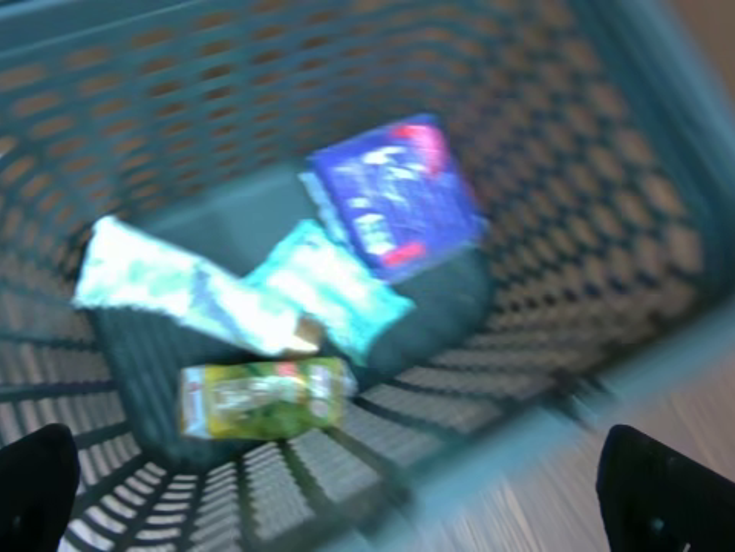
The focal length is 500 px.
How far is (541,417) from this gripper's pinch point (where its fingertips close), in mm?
182

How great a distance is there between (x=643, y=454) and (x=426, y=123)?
42.6 cm

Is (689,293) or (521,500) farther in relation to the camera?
(521,500)

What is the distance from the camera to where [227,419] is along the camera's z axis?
0.39 m

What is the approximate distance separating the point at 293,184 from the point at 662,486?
1.468ft

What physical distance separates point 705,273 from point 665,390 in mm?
88

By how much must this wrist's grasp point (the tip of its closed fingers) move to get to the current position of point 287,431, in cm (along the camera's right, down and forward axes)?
(-5.7, 9.0, 29.9)

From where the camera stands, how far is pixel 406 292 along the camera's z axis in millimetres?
488

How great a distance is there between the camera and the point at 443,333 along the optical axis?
1.595ft

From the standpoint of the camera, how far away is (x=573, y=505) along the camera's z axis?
1.671 feet

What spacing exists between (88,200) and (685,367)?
1.322 ft

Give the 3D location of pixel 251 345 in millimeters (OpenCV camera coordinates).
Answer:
(-99, 59, 414)

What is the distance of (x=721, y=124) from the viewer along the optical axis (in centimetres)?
28.6

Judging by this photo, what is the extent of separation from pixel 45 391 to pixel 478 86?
1.286 ft

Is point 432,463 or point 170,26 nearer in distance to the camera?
point 432,463

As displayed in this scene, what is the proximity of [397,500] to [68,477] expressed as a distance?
0.16 metres

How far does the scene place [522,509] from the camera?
49.6 cm

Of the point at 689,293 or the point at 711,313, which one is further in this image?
the point at 689,293

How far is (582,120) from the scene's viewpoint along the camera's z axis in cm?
35.0

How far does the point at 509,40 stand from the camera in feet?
1.21

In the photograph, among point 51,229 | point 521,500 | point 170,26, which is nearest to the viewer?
point 170,26

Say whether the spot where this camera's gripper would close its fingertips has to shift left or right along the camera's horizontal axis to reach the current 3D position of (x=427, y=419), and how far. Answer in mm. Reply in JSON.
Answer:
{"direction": "right", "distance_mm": 45}

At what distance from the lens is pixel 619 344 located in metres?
0.30

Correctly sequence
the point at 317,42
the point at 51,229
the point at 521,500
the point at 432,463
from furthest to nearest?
the point at 521,500 → the point at 51,229 → the point at 317,42 → the point at 432,463

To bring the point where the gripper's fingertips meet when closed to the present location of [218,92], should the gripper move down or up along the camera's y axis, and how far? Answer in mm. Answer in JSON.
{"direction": "up", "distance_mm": 159}

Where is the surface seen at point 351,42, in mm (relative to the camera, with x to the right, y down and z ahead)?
(-12, -165, 352)

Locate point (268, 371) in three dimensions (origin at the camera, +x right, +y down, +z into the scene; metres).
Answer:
(-0.080, 0.076, 0.392)
